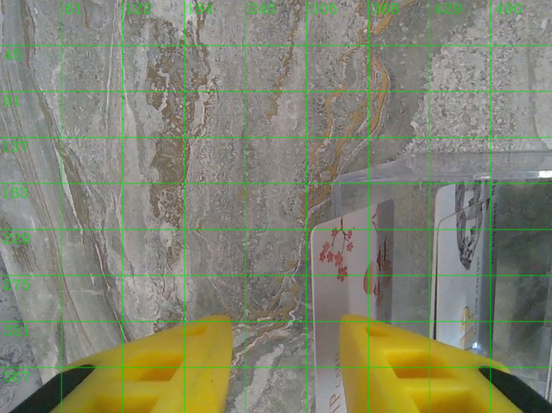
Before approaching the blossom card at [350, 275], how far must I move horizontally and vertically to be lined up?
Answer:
0.022 m to the right, 0.001 m up
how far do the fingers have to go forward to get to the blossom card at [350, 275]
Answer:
0.026 m
